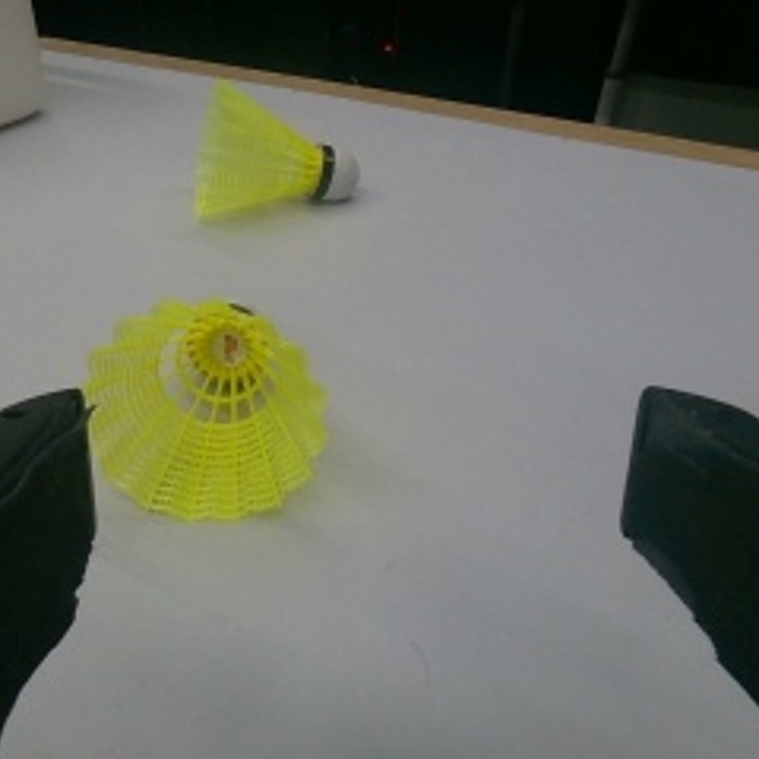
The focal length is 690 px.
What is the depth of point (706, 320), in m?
0.27
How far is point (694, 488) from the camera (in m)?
0.08
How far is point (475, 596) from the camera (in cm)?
17.2
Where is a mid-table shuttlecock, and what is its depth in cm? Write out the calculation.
Location: (264, 153)
Opposite edges: (201, 149), (352, 159)
Size in the image = sqrt((352 - 201)^2 + (159 - 149)^2) = 151 px
Actual size ≈ 7.5 cm
Depth = focal length * actual size / size in the image = 690 * 7.5 / 151 = 34.3 cm
